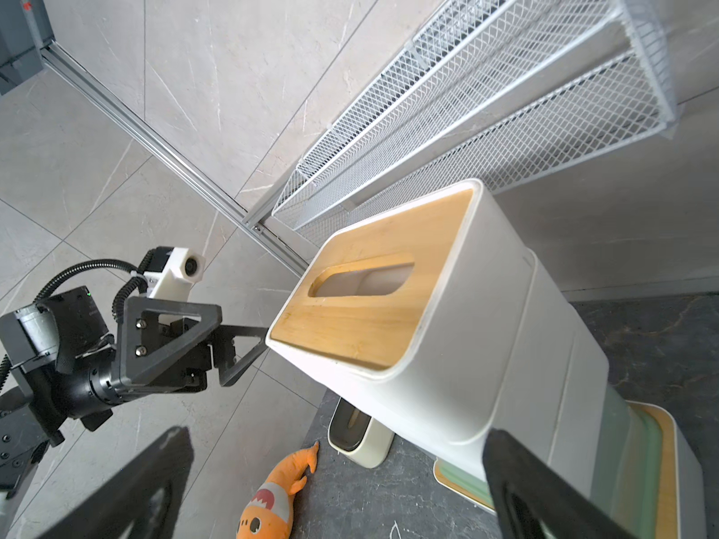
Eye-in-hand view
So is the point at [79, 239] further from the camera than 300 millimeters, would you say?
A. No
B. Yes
B

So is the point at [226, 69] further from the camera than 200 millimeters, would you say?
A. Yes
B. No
A

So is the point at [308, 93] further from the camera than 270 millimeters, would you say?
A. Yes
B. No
A

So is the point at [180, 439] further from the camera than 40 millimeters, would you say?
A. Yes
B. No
A

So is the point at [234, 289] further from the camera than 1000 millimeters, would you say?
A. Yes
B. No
B

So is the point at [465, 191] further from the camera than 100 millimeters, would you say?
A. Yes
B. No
A

